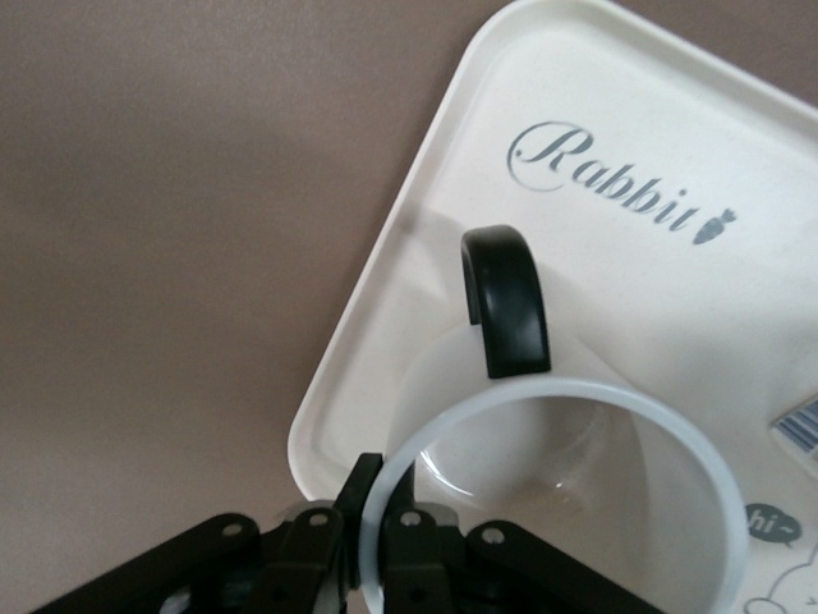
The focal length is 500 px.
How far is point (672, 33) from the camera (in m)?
0.174
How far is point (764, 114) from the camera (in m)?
0.176
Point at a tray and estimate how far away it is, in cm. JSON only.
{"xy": [655, 172], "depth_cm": 18.2}
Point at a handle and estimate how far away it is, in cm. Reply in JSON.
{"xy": [504, 297], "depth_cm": 11.8}
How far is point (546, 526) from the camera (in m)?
0.187
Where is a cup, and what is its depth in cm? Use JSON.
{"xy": [557, 450], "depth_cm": 19.8}
